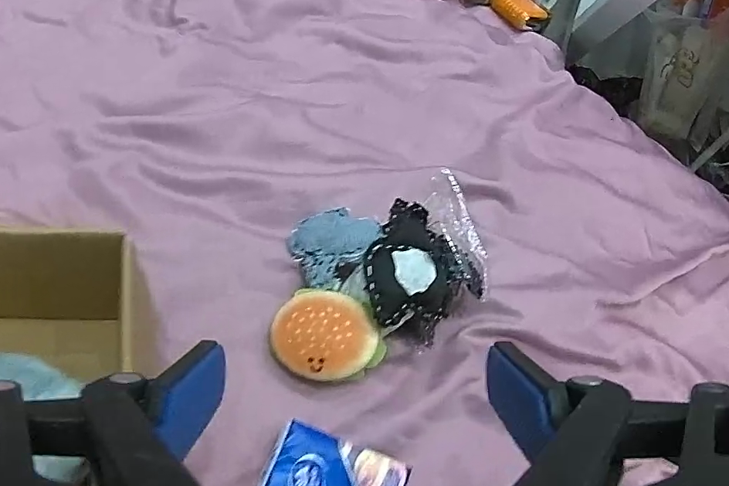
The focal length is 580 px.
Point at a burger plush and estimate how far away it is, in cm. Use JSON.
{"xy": [322, 336], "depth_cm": 30.4}
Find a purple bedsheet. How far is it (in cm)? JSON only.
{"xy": [210, 100], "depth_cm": 40.9}
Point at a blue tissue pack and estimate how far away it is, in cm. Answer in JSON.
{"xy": [333, 475], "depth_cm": 26.5}
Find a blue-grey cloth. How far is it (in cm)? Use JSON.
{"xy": [326, 239], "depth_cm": 35.7}
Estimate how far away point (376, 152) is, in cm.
42.8
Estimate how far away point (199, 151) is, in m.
0.386
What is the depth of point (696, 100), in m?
0.803
